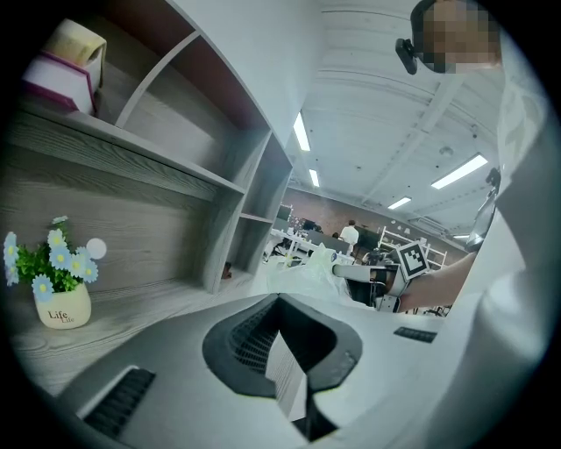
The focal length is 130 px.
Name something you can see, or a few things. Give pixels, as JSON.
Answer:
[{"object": "pack", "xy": [307, 274]}]

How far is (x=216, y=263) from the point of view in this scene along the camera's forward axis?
0.380 metres

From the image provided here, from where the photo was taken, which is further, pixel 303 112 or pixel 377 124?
pixel 303 112

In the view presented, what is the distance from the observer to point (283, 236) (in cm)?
267.1

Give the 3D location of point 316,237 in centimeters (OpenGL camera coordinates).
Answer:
(72.2, -27.2, -257.8)

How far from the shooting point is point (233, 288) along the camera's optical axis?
0.455m

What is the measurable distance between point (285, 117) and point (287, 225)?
2256 millimetres

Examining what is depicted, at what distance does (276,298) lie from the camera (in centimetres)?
9.8

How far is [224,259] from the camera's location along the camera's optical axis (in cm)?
37.4

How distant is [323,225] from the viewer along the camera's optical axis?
16.213 feet

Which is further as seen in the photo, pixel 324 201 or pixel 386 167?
pixel 324 201

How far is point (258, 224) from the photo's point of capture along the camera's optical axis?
24.69 inches

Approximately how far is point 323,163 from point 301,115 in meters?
2.052

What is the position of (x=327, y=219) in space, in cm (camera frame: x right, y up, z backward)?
(180.5, 15.3, -494.5)

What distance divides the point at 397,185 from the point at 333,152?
2.029 meters

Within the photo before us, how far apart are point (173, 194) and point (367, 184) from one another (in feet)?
14.866

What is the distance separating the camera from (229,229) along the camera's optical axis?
1.213ft

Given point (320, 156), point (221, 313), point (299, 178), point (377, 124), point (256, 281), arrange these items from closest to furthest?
point (221, 313)
point (256, 281)
point (377, 124)
point (320, 156)
point (299, 178)
